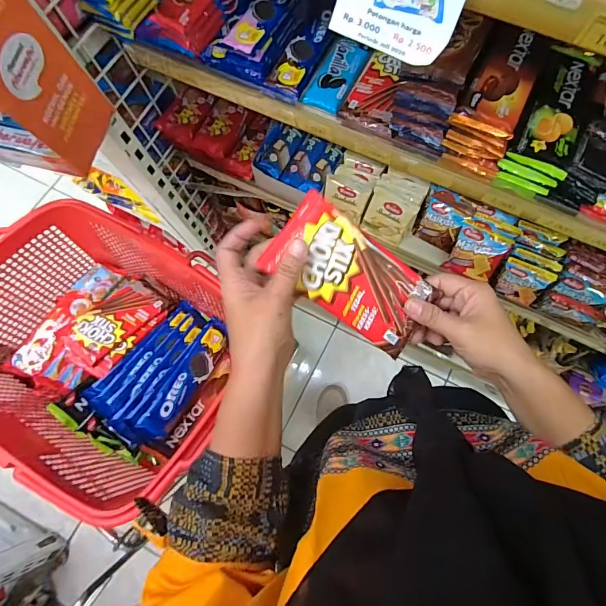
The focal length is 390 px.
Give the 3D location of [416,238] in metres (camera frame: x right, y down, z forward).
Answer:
(0.214, -0.122, 0.691)

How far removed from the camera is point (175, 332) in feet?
2.088

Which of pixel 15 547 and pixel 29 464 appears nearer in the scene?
pixel 29 464

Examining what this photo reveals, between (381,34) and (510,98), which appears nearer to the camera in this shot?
(381,34)

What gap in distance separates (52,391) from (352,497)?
1.842 feet

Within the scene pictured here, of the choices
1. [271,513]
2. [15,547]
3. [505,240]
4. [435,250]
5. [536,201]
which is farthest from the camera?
[15,547]

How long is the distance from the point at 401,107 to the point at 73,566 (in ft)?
4.941

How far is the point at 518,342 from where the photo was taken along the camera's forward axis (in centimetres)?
29.6

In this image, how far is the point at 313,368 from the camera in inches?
50.67

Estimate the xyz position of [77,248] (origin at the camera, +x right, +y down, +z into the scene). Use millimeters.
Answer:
(-366, -94, 675)

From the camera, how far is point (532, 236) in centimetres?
59.3

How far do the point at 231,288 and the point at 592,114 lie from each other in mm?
438

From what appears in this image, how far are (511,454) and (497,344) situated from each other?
93mm

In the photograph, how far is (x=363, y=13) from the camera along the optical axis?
284 millimetres

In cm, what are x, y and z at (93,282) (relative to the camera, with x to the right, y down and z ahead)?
(-35.0, -3.8, 69.6)

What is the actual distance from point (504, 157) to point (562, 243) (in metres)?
0.284

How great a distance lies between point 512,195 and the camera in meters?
0.424

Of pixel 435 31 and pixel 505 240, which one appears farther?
pixel 505 240

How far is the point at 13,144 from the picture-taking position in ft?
1.624

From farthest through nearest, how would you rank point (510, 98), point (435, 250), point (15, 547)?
point (15, 547), point (435, 250), point (510, 98)

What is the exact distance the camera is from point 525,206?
1.400 ft

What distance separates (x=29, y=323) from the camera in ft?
2.229

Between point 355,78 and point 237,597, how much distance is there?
53.5 centimetres
